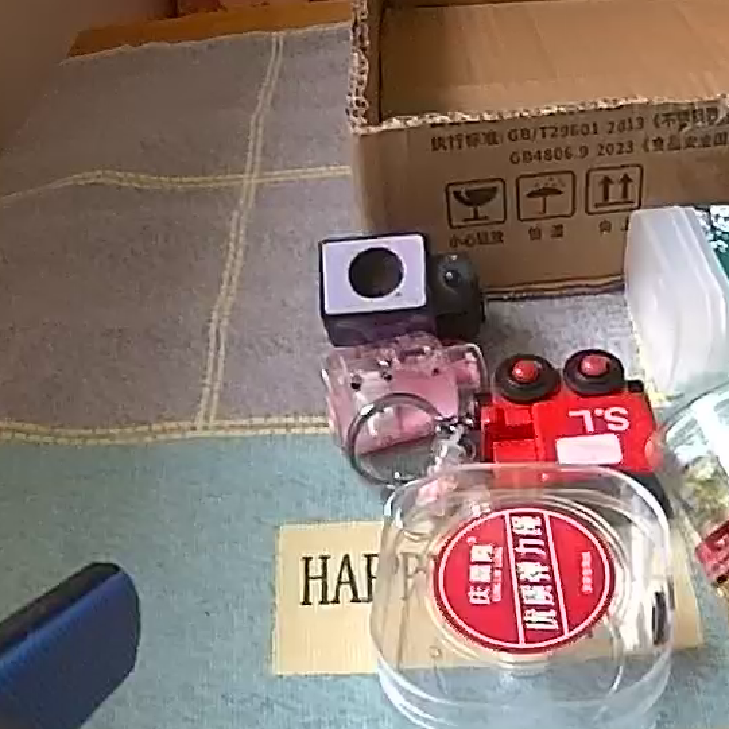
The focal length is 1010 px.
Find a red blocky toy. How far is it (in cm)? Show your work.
Location: (588, 413)
Endpoints: (492, 395), (655, 427)
Size in the image = sqrt((655 - 492)^2 + (427 - 395)^2) = 166 px
Physical size: about 5.0 cm
Distance from the camera = focal length * physical size / size in the image = 1010 * 5.0 / 166 = 30.4 cm
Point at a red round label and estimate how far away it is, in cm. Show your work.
Location: (520, 577)
Endpoints: (433, 580), (616, 580)
Size in the image = 616 - 433 = 183 px
Physical size: about 4.4 cm
Distance from the camera = focal length * physical size / size in the image = 1010 * 4.4 / 183 = 24.3 cm
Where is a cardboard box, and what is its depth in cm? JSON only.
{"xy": [558, 66], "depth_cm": 47.5}
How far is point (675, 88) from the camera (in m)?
0.456
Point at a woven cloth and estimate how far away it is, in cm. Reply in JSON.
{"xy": [109, 376], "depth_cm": 35.0}
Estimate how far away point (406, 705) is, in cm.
23.5
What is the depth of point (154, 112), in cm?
48.7
